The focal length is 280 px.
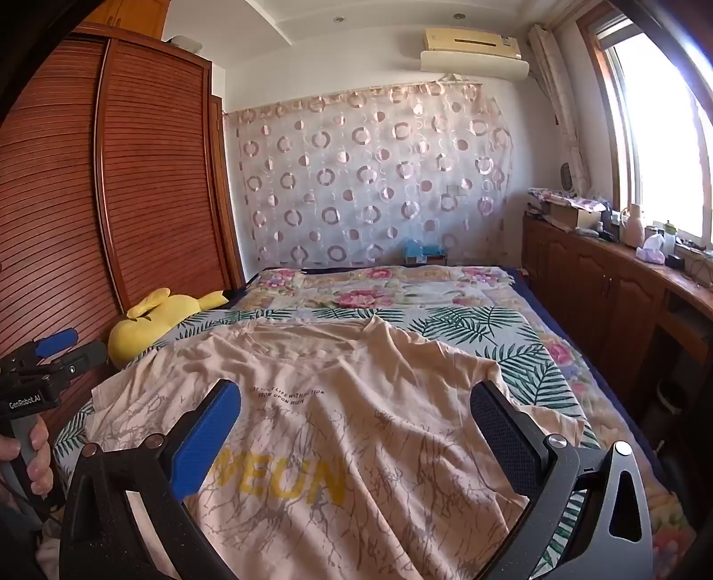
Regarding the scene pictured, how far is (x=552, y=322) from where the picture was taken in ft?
2.851

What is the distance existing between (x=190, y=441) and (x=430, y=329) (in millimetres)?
375

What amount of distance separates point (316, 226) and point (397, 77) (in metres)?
1.384

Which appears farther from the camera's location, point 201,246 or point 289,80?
point 289,80

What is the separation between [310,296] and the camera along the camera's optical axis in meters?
1.312

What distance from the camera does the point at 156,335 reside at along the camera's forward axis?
649mm

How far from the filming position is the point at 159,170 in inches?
32.12

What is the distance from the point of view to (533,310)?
3.131 feet

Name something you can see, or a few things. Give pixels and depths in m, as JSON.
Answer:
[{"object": "bed", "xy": [526, 352], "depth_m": 0.319}]

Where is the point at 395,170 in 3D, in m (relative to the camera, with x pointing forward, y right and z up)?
(1.881, 0.284, 0.990)

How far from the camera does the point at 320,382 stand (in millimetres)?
308

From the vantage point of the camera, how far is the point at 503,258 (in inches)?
76.69

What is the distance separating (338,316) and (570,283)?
147.9cm

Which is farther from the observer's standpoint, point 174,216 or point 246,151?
point 246,151

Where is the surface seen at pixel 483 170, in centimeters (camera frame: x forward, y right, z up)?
(172.3, 93.1, 98.3)

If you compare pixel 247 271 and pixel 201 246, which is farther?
pixel 247 271

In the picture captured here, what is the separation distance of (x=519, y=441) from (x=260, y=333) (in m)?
0.423

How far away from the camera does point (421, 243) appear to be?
6.757 ft
